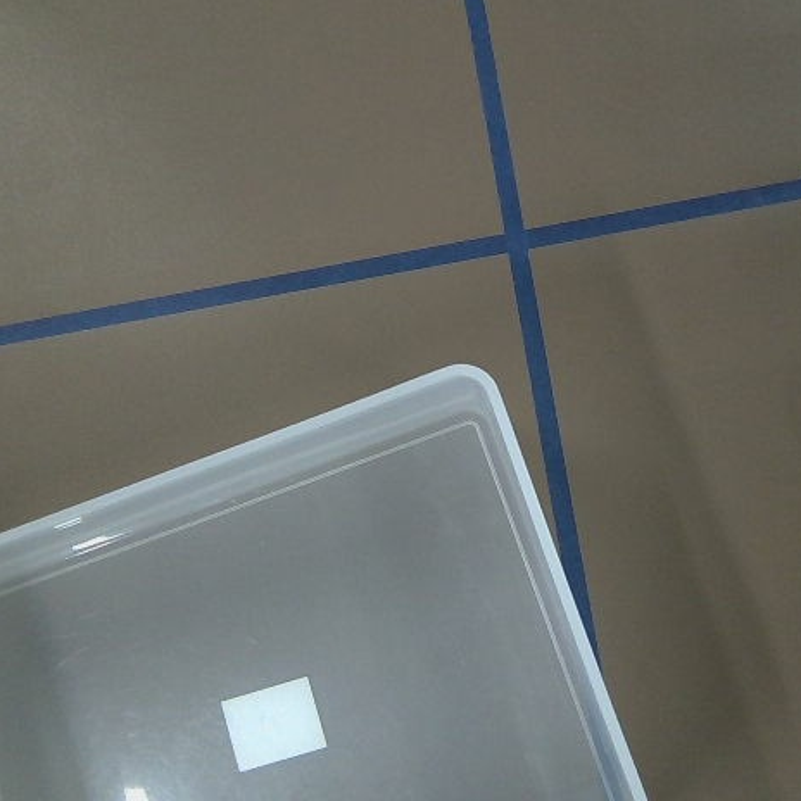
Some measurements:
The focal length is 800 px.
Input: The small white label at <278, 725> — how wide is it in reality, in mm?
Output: 43
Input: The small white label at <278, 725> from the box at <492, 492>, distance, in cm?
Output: 15.1
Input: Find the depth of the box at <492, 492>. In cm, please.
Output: 38.8
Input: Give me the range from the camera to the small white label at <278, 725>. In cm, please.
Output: 38.3
